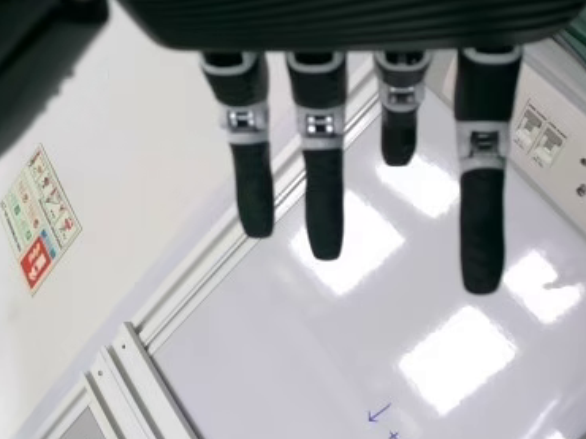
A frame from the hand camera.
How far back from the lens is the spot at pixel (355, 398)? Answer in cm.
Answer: 33.0
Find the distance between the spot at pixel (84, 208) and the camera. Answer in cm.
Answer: 49.1
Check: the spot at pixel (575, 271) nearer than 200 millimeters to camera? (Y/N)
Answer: N
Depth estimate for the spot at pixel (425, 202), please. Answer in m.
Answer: 0.317
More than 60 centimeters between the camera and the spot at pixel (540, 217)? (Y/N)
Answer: N
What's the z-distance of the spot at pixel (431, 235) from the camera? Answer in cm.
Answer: 31.4
